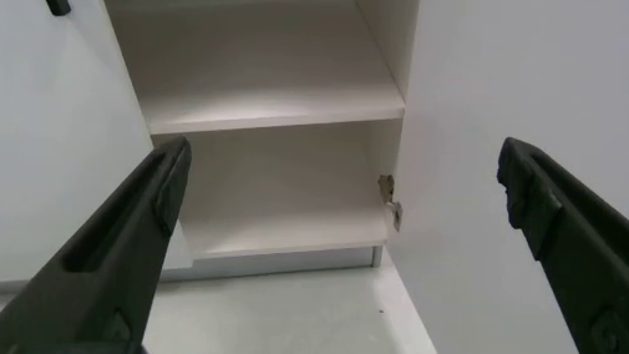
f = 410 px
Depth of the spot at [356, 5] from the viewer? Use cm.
Approximately 87.8 centimetres.
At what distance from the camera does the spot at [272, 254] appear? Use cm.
Approximately 81.2 centimetres.
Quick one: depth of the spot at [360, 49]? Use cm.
Approximately 72.8 centimetres.
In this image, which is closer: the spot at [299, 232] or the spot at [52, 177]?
The spot at [52, 177].
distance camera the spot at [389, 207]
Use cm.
Approximately 69.7 centimetres.
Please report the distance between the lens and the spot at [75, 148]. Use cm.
Approximately 56.8 centimetres.
